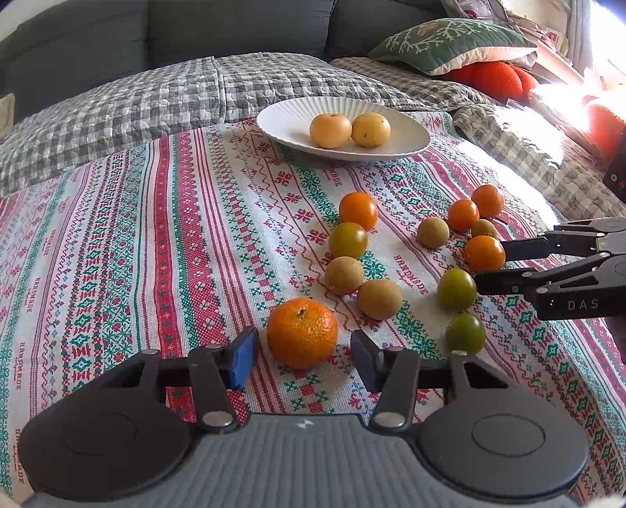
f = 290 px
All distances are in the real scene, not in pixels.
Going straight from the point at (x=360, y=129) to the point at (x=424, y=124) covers 6.9 in.
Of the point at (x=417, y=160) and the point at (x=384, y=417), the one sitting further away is the point at (x=417, y=160).
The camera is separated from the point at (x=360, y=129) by 12.6 in.
